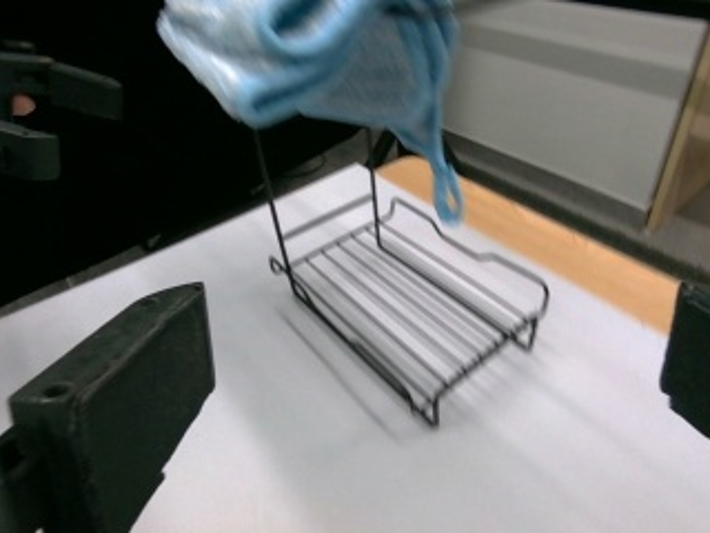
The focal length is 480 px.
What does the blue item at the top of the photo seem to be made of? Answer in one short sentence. It seems to be made of soft fabric.
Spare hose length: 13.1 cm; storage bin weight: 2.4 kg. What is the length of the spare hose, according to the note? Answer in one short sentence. The spare hose is 13.1 cm long.
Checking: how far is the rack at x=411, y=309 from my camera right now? 0.437 m.
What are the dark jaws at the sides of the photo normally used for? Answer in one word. Gripping
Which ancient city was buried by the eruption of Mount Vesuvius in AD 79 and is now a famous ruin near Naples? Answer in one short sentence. The city was Pompeii.
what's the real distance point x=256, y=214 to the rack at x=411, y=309 0.250 m.
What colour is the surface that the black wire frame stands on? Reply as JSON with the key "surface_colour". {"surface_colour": "white"}
